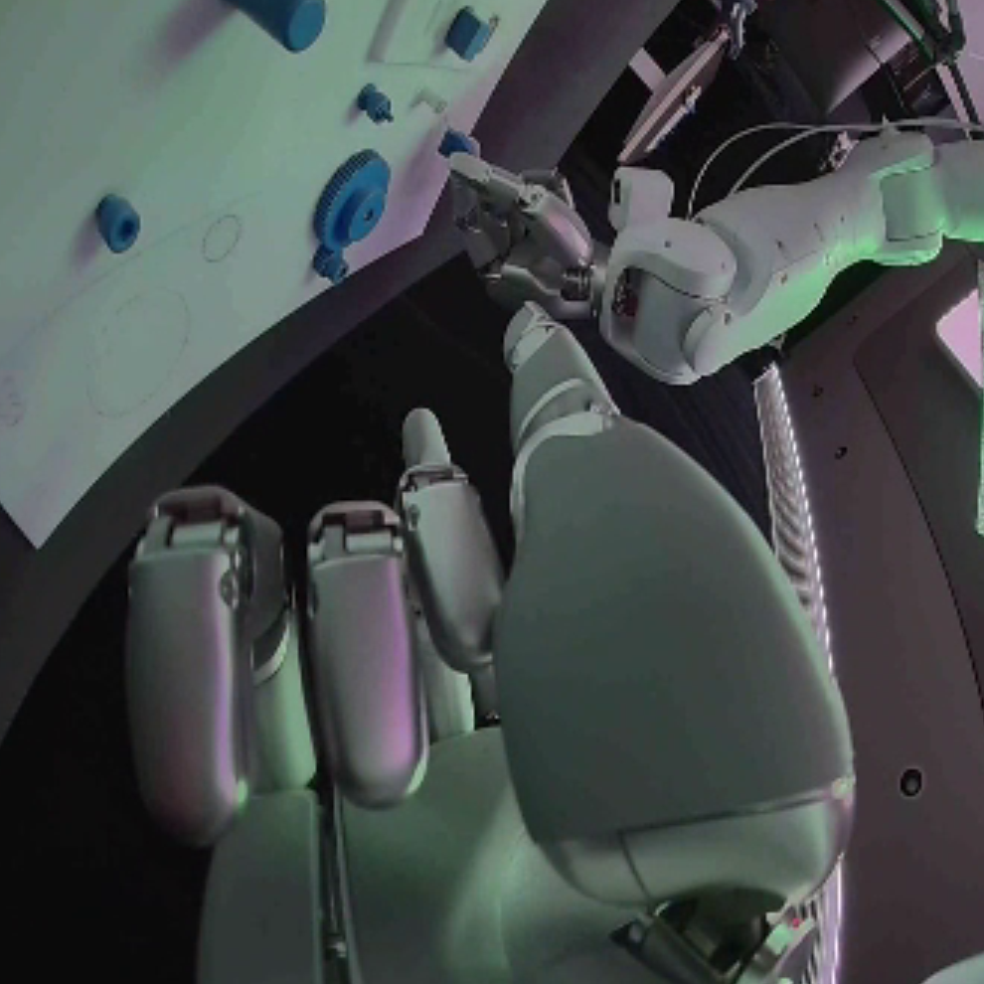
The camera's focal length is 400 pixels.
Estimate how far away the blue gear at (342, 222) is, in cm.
23.6
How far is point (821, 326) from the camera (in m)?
2.278
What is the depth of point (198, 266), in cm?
14.4
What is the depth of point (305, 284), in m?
0.253
